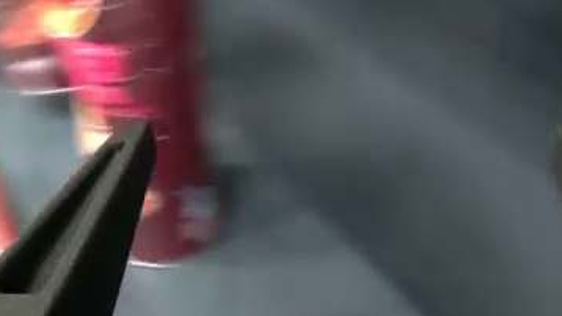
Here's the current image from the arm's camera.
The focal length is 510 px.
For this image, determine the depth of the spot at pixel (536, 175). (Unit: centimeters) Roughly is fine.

I'd say 34 cm.

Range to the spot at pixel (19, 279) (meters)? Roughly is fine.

Somewhere near 0.08 m.

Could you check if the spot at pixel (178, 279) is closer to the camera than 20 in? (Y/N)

Y

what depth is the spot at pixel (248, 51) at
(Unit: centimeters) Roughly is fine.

44 cm or so.

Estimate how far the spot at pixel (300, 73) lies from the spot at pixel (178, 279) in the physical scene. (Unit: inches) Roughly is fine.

approx 8 in

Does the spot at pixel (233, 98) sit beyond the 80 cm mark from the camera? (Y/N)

N

